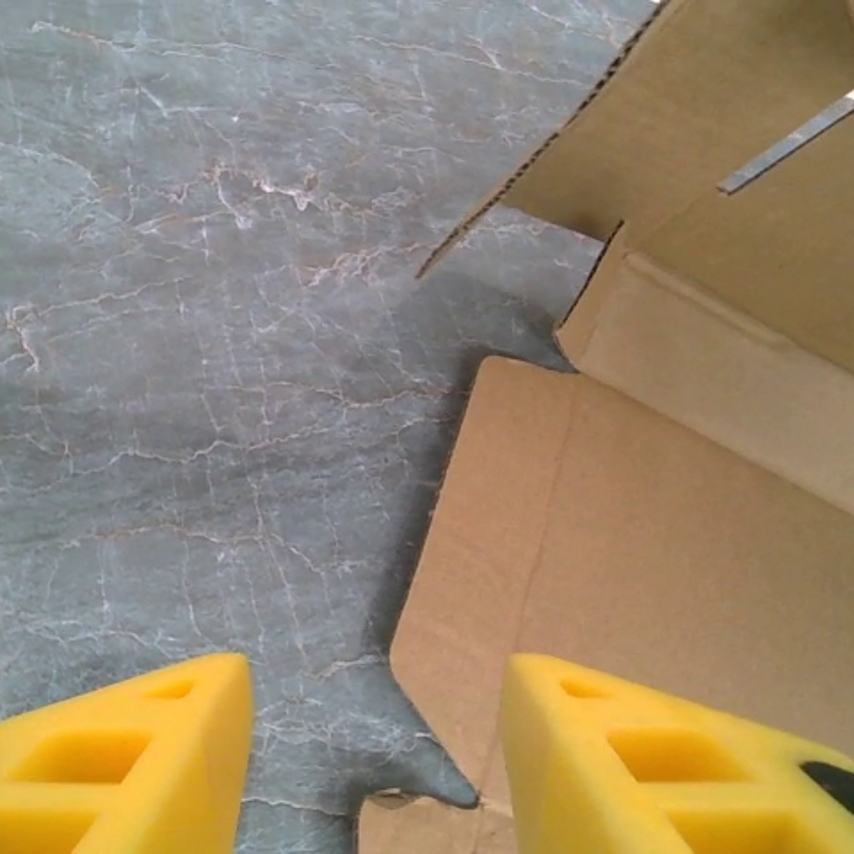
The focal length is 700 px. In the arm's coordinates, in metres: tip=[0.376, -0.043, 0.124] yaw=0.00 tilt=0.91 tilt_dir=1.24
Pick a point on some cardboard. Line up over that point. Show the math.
Cardboard: pixel (701, 516)
Spot straight below the gripper: (224, 701)
Offset right in the image ~ 0.173 m
Offset up in the image ~ 0.065 m
Image right, in the arm's axes = (cos(yaw), sin(yaw)) = (cos(0.00), sin(0.00)) = (1.000, 0.000)
Image up, in the arm's axes = (-sin(yaw), cos(yaw)) = (0.000, 1.000)
Move = offset right * image right + offset up * image up = 0.173 * (1.000, 0.000) + 0.065 * (0.000, 1.000) = (0.173, 0.065) m
New position = tip + move = (0.376, -0.043) + (0.173, 0.065) = (0.549, 0.022) m
Length of the move = sqrt(0.173**2 + 0.065**2) = 0.185 m
Lined up to begin with (within 0.02 m)? 0.185 >= 0.02, so no
